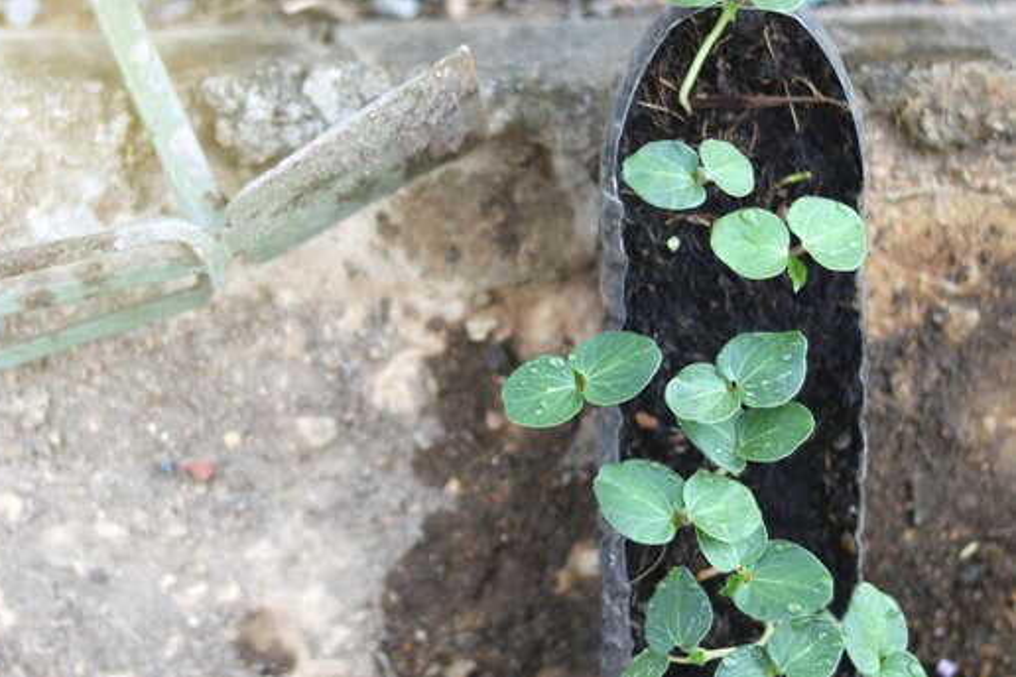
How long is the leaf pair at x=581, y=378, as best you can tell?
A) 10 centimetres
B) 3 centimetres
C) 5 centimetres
C
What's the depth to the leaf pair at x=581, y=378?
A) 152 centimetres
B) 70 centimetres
B
